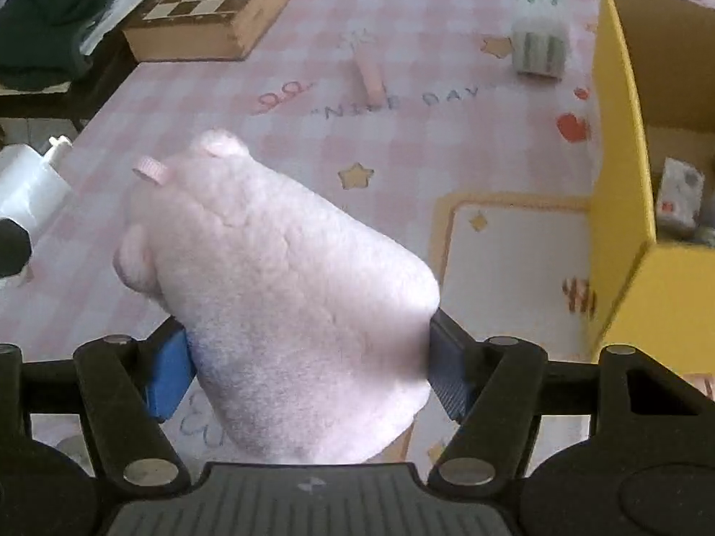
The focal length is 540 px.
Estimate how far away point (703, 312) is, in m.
0.191
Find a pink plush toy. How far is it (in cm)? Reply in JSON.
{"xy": [303, 314], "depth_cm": 11.3}
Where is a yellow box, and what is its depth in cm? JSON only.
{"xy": [684, 73], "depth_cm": 31.8}
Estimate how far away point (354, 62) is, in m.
0.496
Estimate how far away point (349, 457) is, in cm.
11.3
